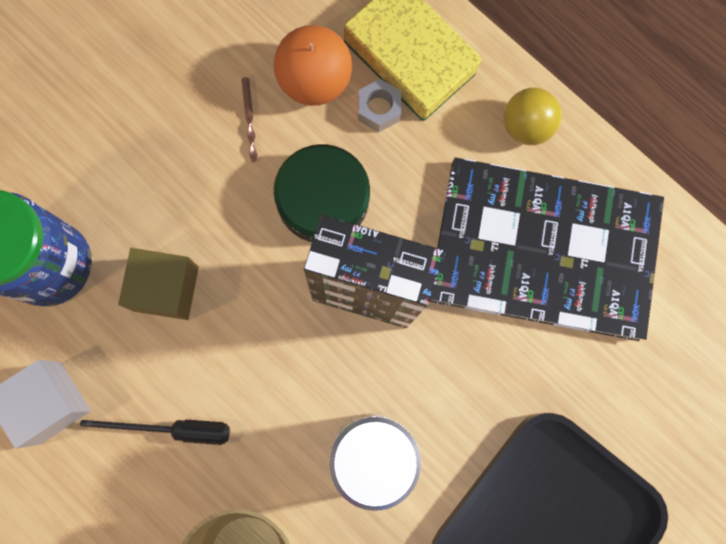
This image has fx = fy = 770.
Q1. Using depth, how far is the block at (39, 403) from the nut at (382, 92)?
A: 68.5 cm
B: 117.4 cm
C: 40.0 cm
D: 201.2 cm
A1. C

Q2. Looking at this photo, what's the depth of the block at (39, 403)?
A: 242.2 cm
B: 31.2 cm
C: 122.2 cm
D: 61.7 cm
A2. D

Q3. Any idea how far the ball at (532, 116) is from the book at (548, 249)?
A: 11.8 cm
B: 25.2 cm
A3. A

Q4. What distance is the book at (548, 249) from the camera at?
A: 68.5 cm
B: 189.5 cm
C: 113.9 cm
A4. A

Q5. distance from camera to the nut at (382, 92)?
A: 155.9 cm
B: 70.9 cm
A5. B

